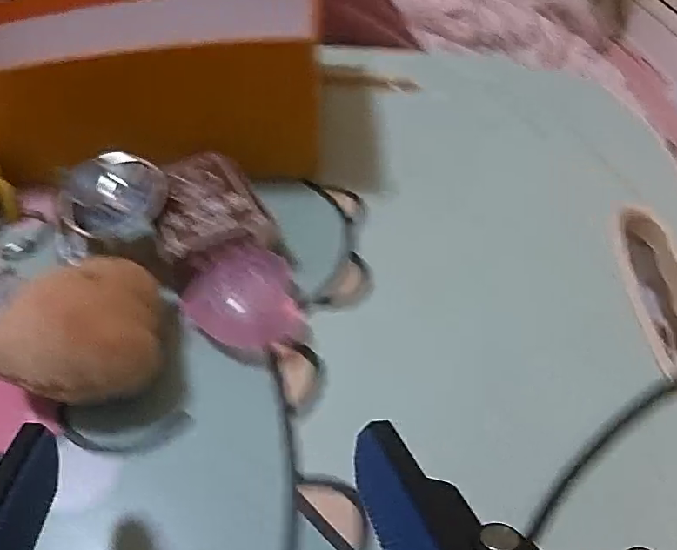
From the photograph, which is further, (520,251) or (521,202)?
(521,202)

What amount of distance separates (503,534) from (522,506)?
0.069m

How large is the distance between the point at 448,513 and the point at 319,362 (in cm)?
8.8

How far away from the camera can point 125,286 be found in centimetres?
14.9

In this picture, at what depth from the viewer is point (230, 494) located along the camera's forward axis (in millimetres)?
135

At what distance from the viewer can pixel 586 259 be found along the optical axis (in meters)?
0.205

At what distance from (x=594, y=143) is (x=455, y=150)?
0.088m

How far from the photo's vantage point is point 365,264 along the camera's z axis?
7.76 inches

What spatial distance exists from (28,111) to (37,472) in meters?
0.169

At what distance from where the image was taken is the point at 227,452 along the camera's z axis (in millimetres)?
144

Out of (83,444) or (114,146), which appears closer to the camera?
(83,444)

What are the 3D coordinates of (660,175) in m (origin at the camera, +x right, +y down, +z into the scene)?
(0.180, -0.053, 0.252)

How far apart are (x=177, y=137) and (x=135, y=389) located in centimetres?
11.2

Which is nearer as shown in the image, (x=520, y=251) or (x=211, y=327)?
(x=211, y=327)

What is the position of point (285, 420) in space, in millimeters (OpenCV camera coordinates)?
(-14, 42, 152)

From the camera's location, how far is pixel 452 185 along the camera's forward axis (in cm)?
23.3

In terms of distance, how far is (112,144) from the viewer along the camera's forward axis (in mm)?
209

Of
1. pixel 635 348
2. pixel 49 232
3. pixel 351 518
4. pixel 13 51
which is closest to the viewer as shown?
pixel 351 518

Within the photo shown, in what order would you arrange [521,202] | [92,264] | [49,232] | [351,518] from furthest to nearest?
[521,202]
[49,232]
[92,264]
[351,518]

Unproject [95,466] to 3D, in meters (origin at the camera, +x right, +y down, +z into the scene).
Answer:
(-0.068, 0.056, 0.137)

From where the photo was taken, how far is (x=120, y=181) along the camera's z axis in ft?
0.562

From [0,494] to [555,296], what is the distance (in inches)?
7.29

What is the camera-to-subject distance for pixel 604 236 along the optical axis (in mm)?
216
